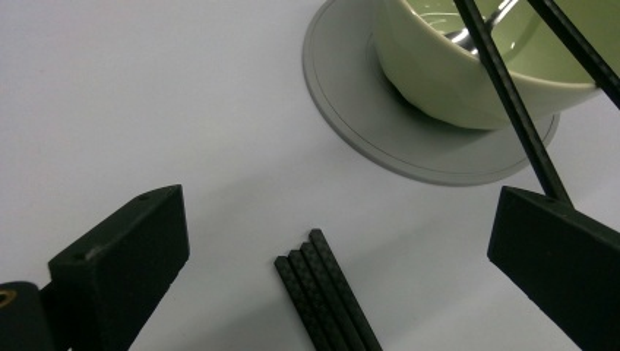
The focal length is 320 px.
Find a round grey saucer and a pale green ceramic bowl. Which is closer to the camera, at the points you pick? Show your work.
Round grey saucer: at (437, 152), depth ≈ 17.0 cm
Pale green ceramic bowl: at (436, 73), depth ≈ 13.0 cm
Depths: 13.0 < 17.0
Answer: pale green ceramic bowl
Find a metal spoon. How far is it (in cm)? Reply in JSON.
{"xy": [496, 18], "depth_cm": 16.4}
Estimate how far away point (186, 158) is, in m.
0.159
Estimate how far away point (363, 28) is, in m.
0.200
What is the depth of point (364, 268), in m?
0.146
